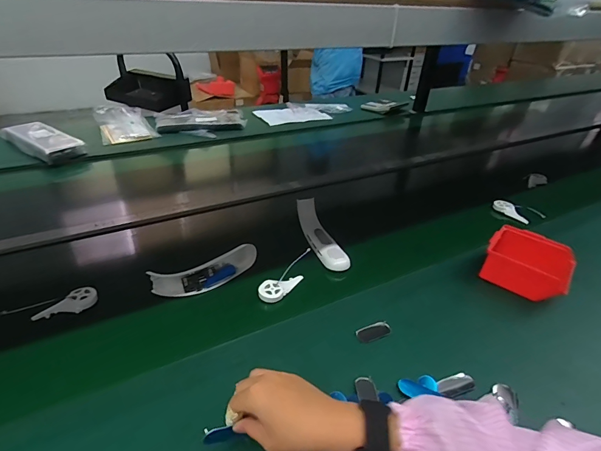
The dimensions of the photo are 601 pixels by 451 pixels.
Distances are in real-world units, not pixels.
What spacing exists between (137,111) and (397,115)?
109.6cm

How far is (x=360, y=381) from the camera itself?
0.492 m

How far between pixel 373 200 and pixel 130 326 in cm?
141.6

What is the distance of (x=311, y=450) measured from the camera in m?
0.319

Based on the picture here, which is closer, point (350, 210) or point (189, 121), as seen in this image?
point (189, 121)

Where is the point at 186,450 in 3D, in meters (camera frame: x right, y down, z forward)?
(-0.125, 0.247, 0.386)

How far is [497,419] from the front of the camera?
30.8cm

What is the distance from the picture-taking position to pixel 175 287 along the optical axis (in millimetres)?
609

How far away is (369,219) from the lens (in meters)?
1.931

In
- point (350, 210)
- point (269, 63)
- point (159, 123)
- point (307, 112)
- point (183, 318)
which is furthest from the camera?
point (269, 63)

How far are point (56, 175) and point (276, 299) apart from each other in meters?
0.812

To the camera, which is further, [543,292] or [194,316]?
[194,316]

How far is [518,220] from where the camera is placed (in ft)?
2.989

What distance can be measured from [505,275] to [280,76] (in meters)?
2.390

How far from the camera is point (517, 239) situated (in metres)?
0.714

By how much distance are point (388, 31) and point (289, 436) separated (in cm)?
42.5

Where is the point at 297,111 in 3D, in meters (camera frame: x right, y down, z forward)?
(-0.017, -0.491, 1.556)

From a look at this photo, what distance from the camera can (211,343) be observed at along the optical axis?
726 millimetres

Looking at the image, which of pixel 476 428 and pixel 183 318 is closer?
pixel 476 428

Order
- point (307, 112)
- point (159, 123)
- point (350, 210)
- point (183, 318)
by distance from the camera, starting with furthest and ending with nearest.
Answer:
point (350, 210)
point (307, 112)
point (159, 123)
point (183, 318)

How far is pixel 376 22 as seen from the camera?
399 millimetres

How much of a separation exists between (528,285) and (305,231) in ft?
1.368

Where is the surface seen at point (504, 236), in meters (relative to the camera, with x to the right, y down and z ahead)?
(0.393, 0.021, 0.722)
